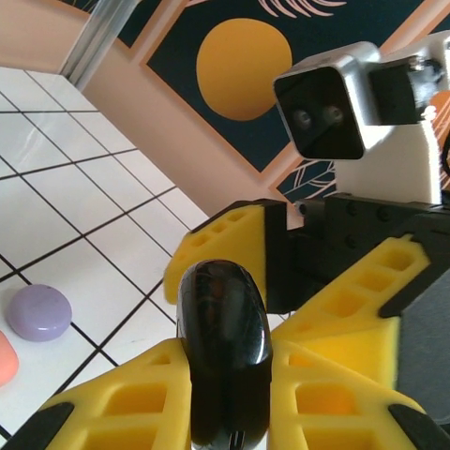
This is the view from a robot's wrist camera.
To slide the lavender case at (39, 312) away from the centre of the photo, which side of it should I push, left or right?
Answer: Right
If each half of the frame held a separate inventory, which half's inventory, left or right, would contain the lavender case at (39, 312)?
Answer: Left
